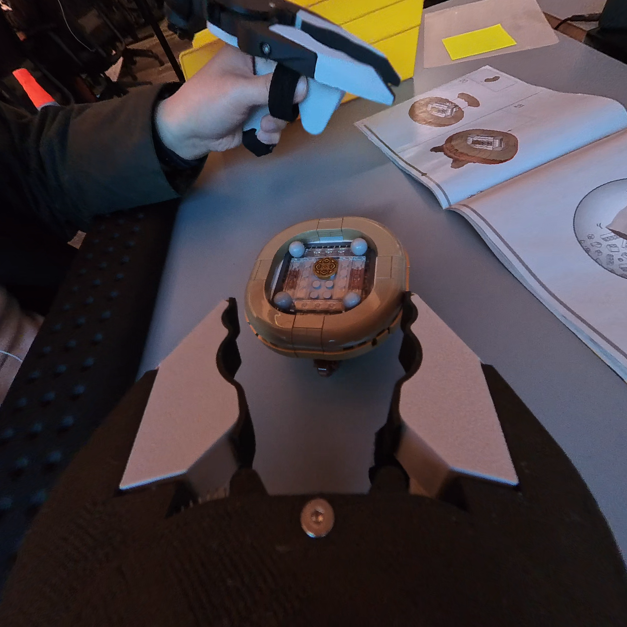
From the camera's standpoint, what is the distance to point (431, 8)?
0.50 metres

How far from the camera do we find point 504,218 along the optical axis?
20.6cm

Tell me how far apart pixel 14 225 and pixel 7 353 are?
0.479 ft

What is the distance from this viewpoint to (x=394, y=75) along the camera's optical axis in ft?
0.82

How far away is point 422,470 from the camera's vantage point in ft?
0.21

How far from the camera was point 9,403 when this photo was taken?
0.21 metres

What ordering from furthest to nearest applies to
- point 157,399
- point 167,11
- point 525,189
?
point 167,11
point 525,189
point 157,399

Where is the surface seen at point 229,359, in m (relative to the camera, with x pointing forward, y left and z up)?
(0.102, 0.029, -0.017)

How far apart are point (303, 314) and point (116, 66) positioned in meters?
4.52

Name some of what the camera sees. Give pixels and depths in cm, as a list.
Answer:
- grey table (314, 195): 29.3 cm

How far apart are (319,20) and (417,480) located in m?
0.34

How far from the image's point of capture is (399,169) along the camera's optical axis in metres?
0.28

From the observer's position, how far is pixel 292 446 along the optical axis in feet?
0.54

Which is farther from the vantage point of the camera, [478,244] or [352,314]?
[478,244]

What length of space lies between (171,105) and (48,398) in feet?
0.88

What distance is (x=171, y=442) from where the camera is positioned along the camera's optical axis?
67 millimetres

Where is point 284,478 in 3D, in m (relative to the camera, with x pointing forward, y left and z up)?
(0.157, 0.016, -0.093)

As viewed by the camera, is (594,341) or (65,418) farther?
(65,418)
